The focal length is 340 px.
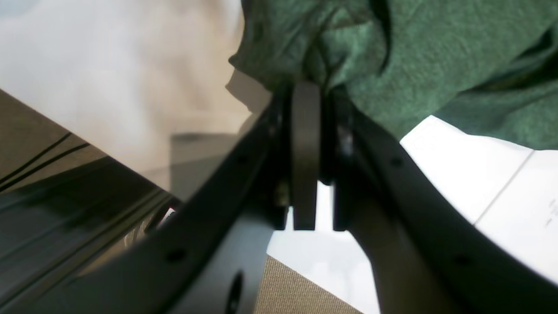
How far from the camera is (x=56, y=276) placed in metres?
0.224

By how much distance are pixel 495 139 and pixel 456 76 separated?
65 millimetres

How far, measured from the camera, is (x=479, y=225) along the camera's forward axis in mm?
199

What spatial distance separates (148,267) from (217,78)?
0.496ft

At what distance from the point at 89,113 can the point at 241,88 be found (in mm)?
88

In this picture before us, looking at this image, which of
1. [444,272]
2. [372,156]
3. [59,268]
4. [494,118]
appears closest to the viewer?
[444,272]

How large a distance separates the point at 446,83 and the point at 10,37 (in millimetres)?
231

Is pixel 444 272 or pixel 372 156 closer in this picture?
pixel 444 272

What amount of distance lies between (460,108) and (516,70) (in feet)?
0.114

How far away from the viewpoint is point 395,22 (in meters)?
0.137

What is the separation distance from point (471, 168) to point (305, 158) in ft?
0.475

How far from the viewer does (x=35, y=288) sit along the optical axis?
210mm

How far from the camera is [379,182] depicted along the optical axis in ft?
0.251

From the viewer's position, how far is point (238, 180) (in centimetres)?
7.9

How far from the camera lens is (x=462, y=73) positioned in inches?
5.85

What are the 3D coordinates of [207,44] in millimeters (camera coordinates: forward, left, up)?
(192, 38, 62)

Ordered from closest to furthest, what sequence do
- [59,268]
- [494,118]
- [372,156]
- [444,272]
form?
[444,272] → [372,156] → [494,118] → [59,268]

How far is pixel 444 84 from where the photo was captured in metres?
0.149

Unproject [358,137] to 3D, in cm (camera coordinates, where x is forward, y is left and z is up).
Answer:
(9.1, -2.2, 0.5)

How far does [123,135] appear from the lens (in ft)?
0.682

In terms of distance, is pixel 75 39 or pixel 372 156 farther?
pixel 75 39

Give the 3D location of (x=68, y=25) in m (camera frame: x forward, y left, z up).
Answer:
(0.196, 0.114, 0.072)

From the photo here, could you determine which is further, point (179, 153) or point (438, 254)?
point (179, 153)
